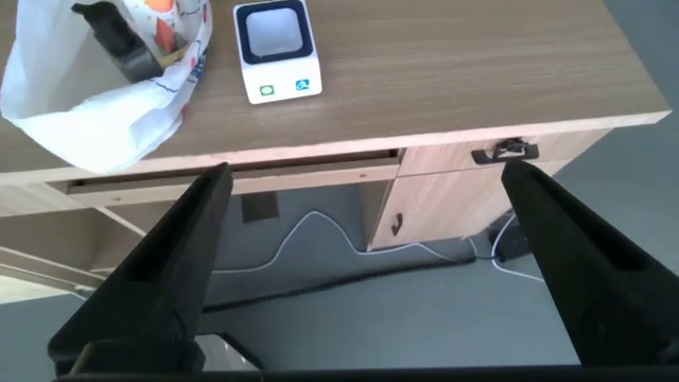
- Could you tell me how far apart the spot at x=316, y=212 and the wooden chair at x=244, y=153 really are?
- I'd need a view that shows the wooden chair, and this one doesn't.
